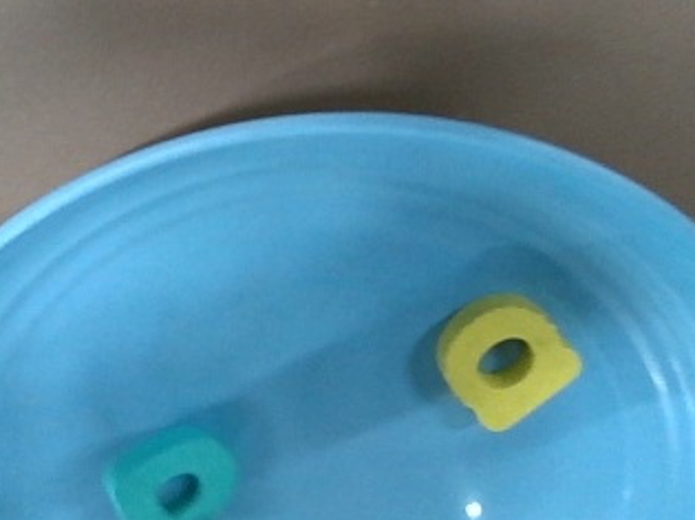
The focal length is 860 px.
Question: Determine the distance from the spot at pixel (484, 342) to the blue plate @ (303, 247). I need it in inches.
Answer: 1.6 in.

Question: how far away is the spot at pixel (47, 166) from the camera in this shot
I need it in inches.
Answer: 6.4 in.

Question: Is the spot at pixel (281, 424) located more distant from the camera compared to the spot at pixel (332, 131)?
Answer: Yes.

